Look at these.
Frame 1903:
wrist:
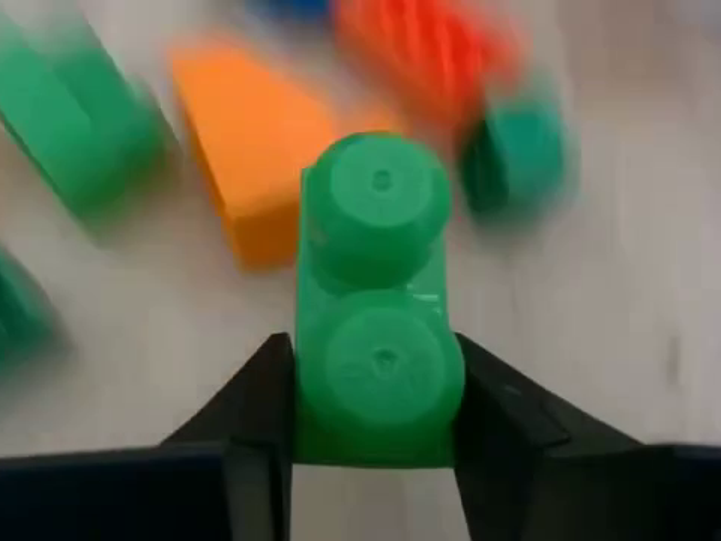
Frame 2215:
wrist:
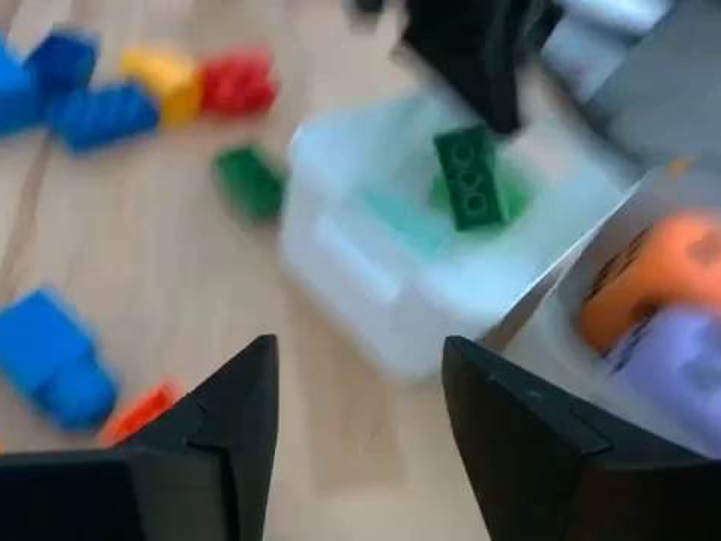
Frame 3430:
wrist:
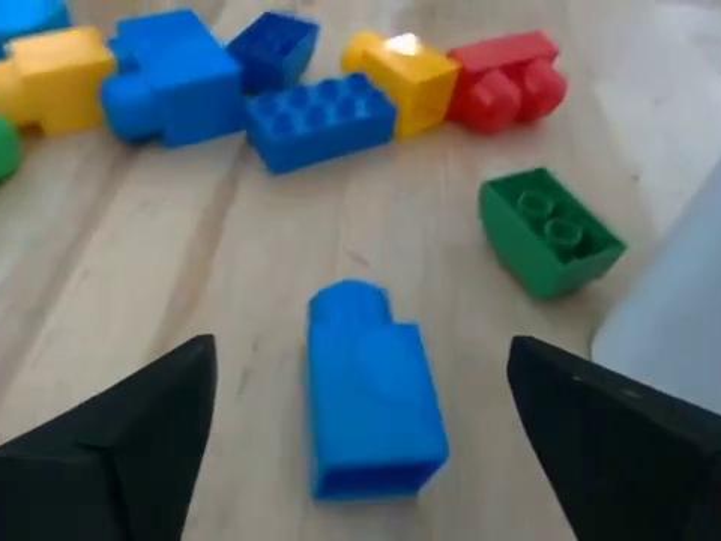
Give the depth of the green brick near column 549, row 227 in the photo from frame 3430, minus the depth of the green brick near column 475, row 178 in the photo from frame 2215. -0.115 m
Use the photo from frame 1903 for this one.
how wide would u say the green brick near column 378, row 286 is 0.029 m
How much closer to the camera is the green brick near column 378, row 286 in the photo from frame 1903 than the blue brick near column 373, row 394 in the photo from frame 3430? 0.030 m
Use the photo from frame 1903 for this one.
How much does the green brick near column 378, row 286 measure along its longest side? 0.059 m
